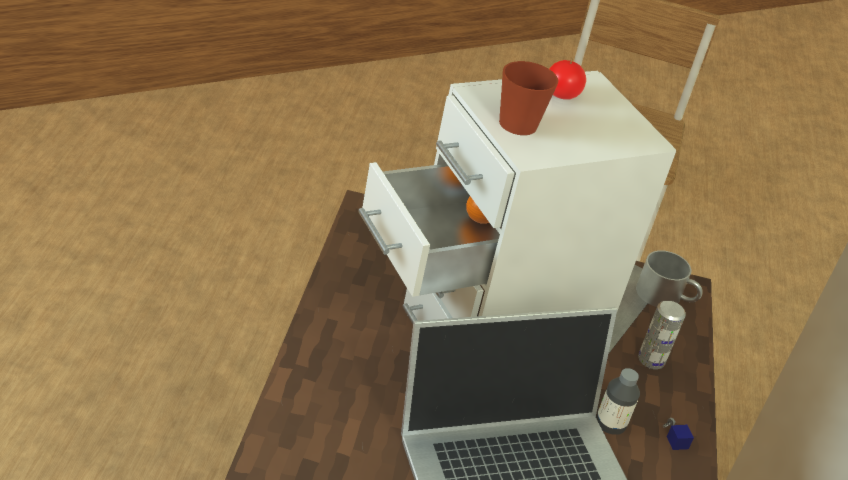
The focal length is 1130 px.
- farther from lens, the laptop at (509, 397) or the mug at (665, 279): The mug.
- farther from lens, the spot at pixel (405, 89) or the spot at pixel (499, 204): The spot at pixel (405, 89).
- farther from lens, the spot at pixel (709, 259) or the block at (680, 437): The spot at pixel (709, 259).
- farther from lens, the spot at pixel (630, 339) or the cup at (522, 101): The spot at pixel (630, 339).
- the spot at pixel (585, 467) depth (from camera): 1.9 meters.
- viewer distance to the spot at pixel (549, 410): 1.9 meters.
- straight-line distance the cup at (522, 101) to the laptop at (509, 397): 0.5 meters.
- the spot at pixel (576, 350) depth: 1.9 meters.
